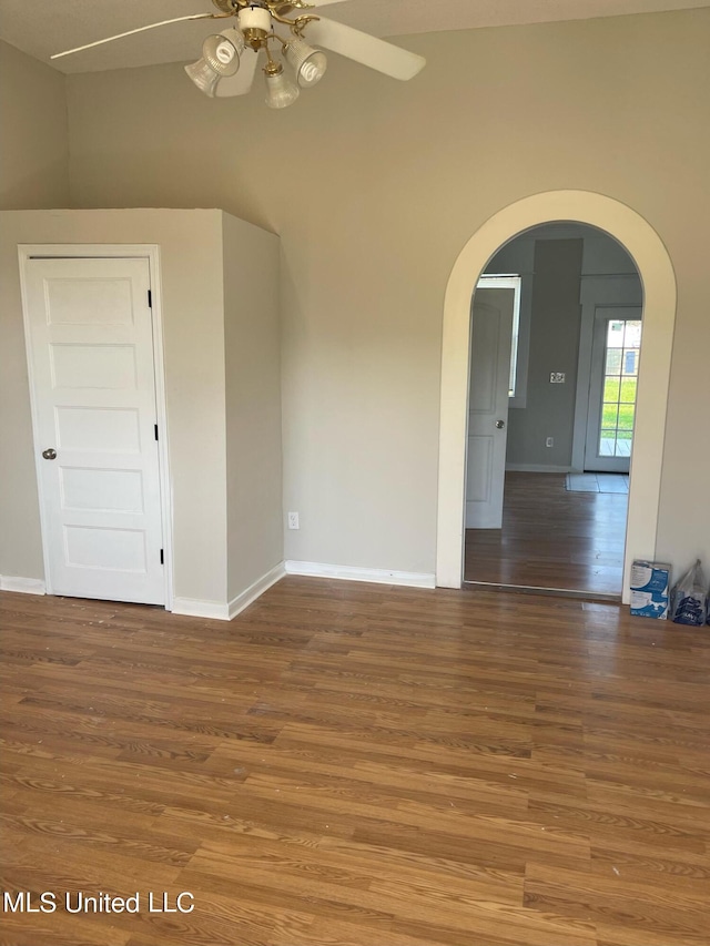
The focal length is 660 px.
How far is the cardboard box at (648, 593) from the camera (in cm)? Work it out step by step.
Edges: (650, 561), (650, 618)
Physical size ≈ 31.1 cm
Size in the image = 618 - 561 = 57 px
Depth = focal length * physical size / size in the image = 660 * 31.1 / 57 = 360.1 cm
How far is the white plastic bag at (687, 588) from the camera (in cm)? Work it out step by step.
Edges: (697, 559), (693, 626)
Physical size ≈ 36.2 cm
Size in the image = sqrt((697 - 693)^2 + (626 - 559)^2) = 67 px
Depth = focal length * physical size / size in the image = 660 * 36.2 / 67 = 356.6 cm
